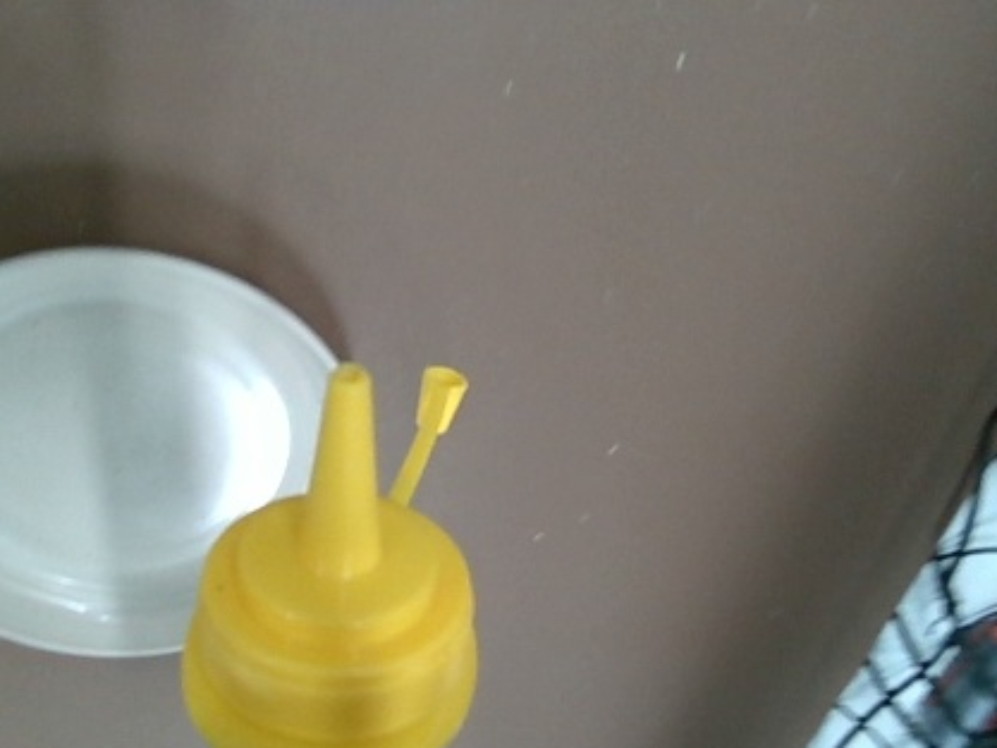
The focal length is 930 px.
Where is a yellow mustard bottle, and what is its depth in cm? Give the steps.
Location: (331, 653)
Edges: (185, 688), (472, 688)
Apparent size = 472 - 185 = 287 px
Actual size: about 4.1 cm
Depth = focal length * actual size / apparent size = 930 * 4.1 / 287 = 13.3 cm
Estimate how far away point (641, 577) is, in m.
0.480
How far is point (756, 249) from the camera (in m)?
0.378
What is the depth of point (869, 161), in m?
0.362
